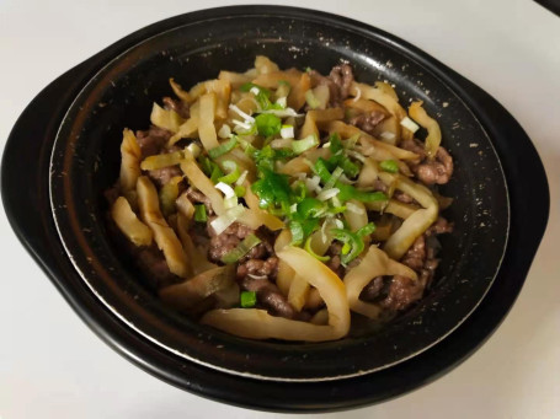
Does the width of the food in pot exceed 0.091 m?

yes

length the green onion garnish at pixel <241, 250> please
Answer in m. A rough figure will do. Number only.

0.02

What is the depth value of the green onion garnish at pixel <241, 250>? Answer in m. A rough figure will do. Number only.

0.37

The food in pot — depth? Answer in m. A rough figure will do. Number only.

0.37

